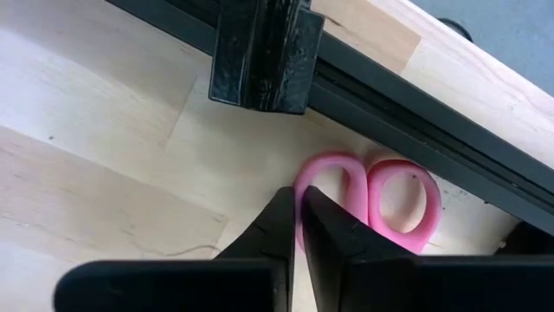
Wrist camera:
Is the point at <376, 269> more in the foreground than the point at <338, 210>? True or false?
true
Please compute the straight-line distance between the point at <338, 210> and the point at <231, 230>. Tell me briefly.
Straight line: 1.8 inches.
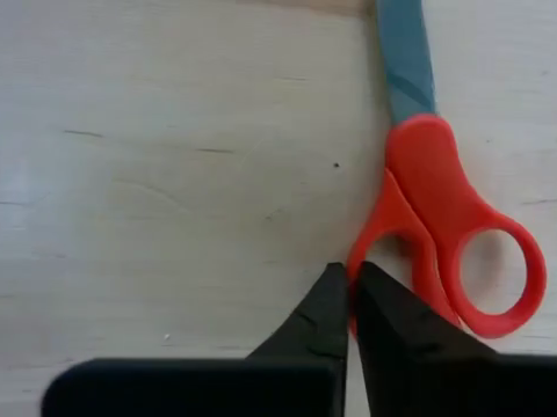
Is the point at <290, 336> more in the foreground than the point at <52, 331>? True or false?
true
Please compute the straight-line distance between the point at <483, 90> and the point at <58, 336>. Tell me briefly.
Straight line: 5.2 inches.
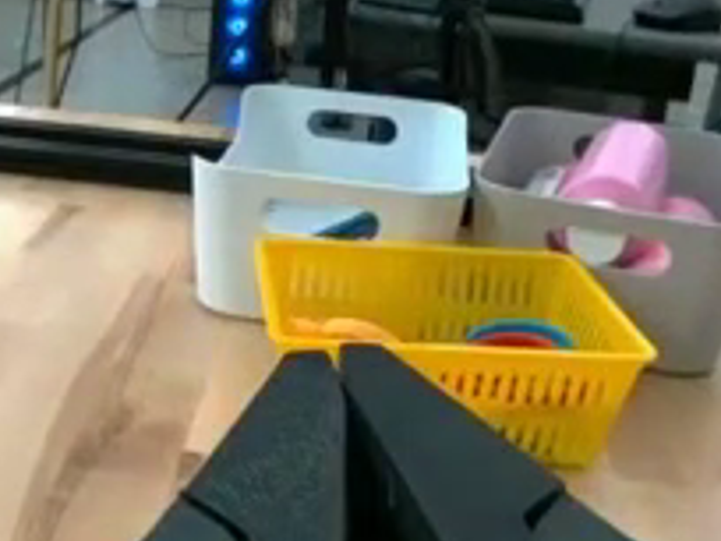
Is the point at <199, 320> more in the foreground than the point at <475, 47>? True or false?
true
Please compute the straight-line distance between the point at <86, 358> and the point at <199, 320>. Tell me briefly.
Straight line: 2.8 inches.
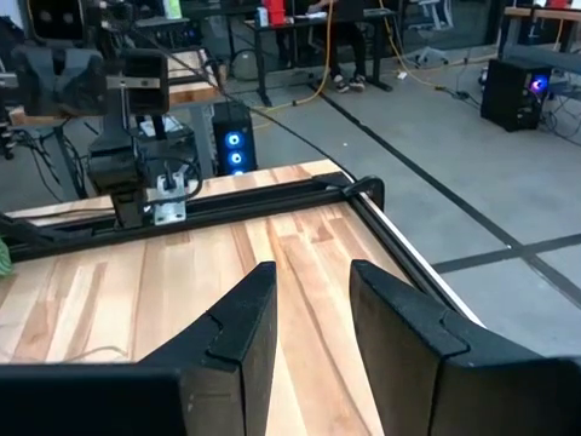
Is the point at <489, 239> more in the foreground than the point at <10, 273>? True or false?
false
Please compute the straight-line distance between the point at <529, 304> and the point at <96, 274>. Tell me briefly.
Straight line: 64.7 inches.
